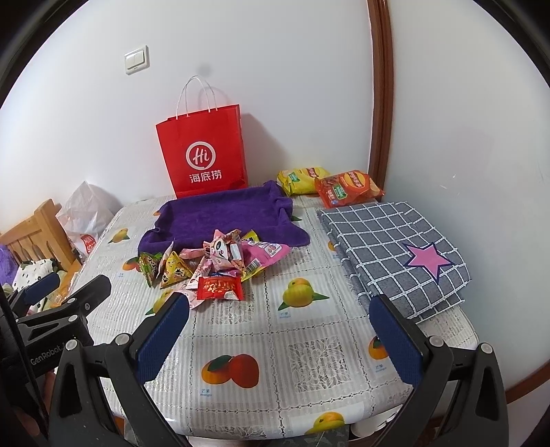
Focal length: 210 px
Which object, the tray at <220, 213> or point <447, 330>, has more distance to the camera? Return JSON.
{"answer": "tray at <220, 213>"}
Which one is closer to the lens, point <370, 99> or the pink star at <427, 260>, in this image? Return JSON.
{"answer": "pink star at <427, 260>"}
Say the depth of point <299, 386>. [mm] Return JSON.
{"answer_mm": 229}
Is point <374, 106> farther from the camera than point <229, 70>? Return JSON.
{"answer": true}
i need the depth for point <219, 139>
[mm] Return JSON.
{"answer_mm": 507}
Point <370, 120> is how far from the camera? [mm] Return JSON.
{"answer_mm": 635}
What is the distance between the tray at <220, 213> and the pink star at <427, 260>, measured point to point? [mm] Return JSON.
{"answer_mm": 520}
